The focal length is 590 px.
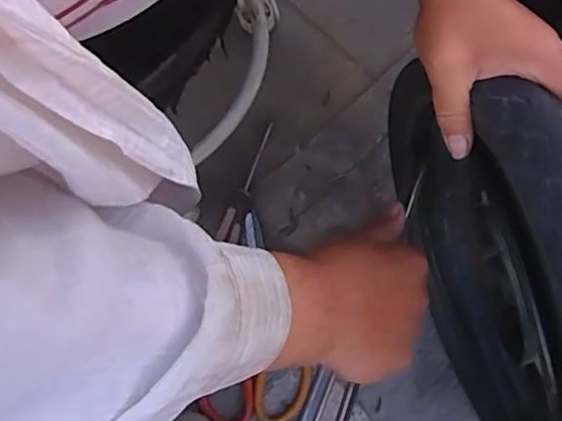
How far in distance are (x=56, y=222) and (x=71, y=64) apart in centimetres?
9.0

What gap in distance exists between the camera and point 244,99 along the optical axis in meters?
0.624

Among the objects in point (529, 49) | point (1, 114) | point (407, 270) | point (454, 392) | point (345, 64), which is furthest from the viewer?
point (345, 64)

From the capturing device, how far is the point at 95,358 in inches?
9.75

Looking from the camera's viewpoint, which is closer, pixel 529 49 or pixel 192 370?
pixel 192 370

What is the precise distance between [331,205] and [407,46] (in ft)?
0.767

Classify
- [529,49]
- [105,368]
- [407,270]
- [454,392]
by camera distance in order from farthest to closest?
[454,392] → [407,270] → [529,49] → [105,368]

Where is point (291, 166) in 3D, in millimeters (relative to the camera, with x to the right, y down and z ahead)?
(15, -53, 683)

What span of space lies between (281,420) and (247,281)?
0.325 metres

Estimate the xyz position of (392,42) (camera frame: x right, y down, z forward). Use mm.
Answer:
(143, -216, 724)

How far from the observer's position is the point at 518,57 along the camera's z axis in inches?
12.10

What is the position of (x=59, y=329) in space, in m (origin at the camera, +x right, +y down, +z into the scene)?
(-0.075, 0.039, 0.237)

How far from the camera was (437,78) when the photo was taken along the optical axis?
0.331m

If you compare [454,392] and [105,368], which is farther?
[454,392]

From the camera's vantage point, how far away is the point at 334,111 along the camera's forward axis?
702 millimetres

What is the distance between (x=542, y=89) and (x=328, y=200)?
0.374 meters

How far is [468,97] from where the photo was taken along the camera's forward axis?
0.327 metres

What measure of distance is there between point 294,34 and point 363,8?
10.1cm

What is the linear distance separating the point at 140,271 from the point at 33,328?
0.171 ft

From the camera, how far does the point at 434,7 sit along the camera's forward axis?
32.4cm

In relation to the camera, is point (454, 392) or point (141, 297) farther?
point (454, 392)

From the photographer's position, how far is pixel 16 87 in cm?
19.8

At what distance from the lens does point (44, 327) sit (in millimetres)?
234
